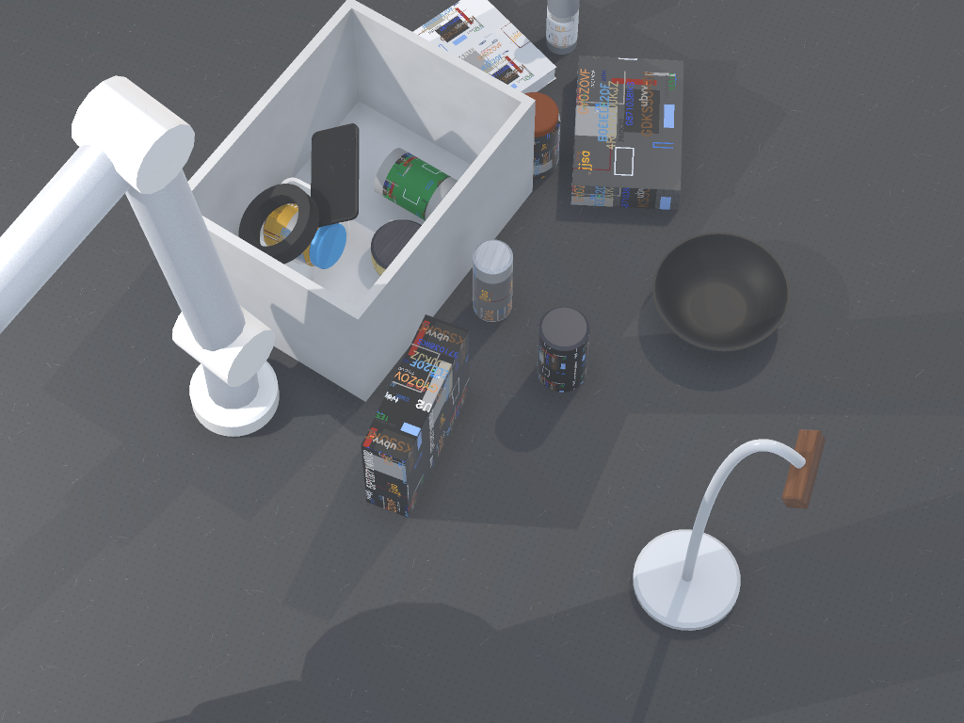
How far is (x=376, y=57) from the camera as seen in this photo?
3.294 metres

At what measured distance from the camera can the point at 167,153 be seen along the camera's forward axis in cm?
253.7

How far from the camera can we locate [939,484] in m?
3.131

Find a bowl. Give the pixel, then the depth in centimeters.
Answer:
(721, 291), 326.7 centimeters

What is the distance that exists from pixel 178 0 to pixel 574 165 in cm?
65.6

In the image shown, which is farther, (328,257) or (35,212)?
(328,257)

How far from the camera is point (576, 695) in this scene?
2992 mm

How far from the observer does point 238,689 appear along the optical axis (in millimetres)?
2996

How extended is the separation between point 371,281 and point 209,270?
486mm

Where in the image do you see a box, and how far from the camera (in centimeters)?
(628, 133), 333.4 centimeters

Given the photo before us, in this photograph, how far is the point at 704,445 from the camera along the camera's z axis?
315.9 cm

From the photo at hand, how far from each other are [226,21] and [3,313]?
102.2 centimetres

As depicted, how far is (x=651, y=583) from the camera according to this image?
3.045 meters

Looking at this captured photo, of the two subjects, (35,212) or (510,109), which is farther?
(510,109)

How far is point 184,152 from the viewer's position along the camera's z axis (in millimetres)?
2568

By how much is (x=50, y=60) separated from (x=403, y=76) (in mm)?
541

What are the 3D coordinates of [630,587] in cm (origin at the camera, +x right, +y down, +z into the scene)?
(18.9, 28.8, 306.2)

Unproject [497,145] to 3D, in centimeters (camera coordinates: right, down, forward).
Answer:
(2.0, -28.0, 312.2)

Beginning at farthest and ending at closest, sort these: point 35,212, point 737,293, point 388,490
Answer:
1. point 737,293
2. point 388,490
3. point 35,212
